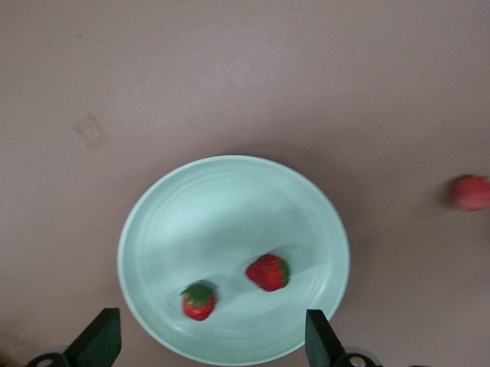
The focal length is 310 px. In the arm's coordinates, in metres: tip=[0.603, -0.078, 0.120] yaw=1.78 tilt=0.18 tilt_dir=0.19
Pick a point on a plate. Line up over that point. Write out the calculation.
Plate: at (214, 213)
Where the gripper would land: (222, 230)
Error right in the image ≈ -0.006 m
Error up in the image ≈ 0.016 m
Image right, in the arm's axes = (cos(yaw), sin(yaw)) = (cos(1.78), sin(1.78)) = (-0.208, 0.978)
Image up, in the arm's axes = (-sin(yaw), cos(yaw)) = (-0.978, -0.208)
Move = error right × image right + error up × image up = -0.006 × (-0.208, 0.978) + 0.016 × (-0.978, -0.208) = (-0.014, -0.009) m
Target = tip + move = (0.603, -0.078) + (-0.014, -0.009) = (0.589, -0.087) m
Length of the move = √((-0.014)² + (-0.009)²) = 0.017 m
Lined up before moving (within 0.02 m)? 0.017 < 0.02, so yes
